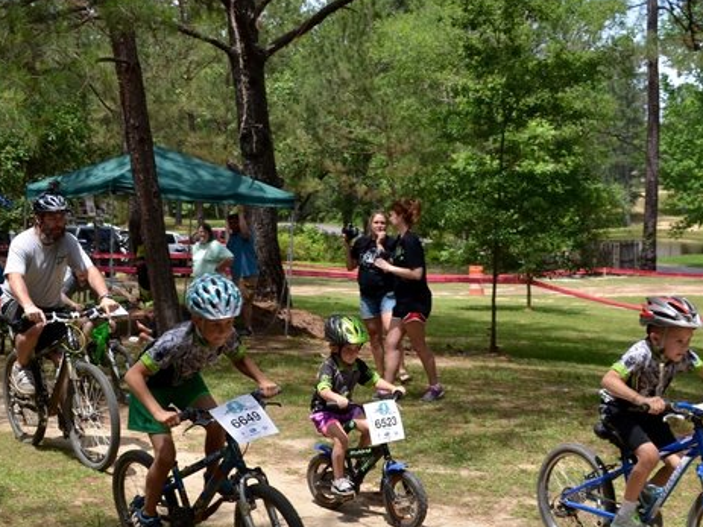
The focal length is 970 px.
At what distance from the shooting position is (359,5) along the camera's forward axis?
38.1 meters

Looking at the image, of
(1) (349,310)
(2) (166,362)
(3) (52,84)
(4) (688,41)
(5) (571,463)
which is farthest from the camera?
(1) (349,310)

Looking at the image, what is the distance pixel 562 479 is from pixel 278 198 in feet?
29.4

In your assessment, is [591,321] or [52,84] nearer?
[52,84]

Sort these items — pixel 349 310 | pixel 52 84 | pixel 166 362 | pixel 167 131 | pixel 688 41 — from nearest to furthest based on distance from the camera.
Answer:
pixel 166 362 → pixel 52 84 → pixel 688 41 → pixel 349 310 → pixel 167 131

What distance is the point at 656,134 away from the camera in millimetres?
38809

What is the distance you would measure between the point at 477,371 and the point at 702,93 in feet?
190

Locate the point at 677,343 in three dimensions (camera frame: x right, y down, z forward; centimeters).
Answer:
(181, 45, 548)

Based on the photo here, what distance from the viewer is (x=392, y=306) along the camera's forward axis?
10.0 metres

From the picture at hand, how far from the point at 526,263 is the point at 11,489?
28.6ft

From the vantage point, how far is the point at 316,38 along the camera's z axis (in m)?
40.0

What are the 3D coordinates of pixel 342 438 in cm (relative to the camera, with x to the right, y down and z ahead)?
(-6, 117, 646)

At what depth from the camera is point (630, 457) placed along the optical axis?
570 centimetres

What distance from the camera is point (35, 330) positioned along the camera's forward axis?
7564 millimetres

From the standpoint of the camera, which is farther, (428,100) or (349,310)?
(428,100)

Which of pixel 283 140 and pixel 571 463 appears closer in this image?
pixel 571 463

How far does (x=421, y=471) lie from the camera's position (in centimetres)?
776

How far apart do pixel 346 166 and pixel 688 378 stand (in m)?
26.3

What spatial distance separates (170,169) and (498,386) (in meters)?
6.09

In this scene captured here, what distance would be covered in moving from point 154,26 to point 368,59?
98.0 feet

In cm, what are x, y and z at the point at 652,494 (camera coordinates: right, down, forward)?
(176, 135, 571)

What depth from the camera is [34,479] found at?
7.17 metres

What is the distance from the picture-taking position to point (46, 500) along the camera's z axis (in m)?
6.68
